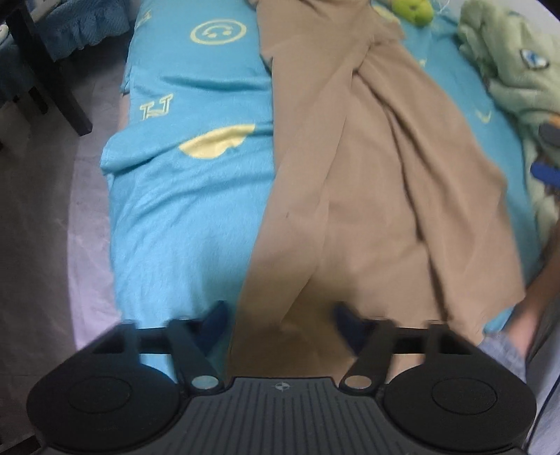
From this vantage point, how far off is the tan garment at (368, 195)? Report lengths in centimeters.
about 20.3 cm
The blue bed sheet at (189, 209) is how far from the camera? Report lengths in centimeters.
about 19.5 cm
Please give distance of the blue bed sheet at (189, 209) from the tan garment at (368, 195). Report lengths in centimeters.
about 14.3 cm
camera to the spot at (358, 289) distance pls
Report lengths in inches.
about 7.4 in
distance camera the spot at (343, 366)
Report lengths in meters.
about 0.178 m
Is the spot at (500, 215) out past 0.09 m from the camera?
yes
